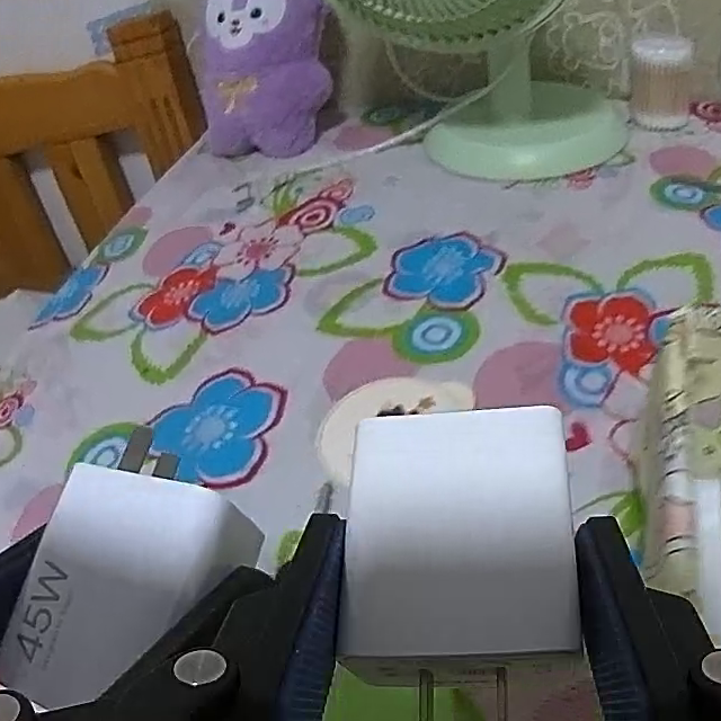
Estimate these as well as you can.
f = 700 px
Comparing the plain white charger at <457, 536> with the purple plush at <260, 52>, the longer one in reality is the purple plush.
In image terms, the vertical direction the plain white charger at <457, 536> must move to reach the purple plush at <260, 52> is up.
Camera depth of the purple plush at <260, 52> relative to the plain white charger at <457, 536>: farther.
